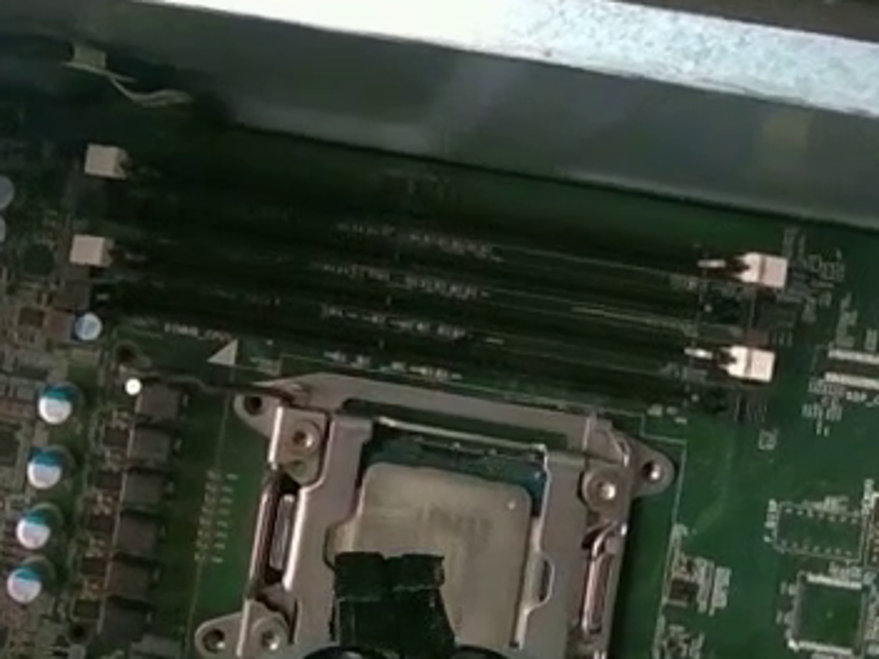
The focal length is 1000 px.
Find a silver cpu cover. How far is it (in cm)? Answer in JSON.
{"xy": [533, 552], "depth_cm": 22.3}
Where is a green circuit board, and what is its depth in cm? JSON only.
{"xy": [815, 557], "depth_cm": 22.8}
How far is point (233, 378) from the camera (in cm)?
23.4
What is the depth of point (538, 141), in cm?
19.6
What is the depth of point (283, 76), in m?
0.19
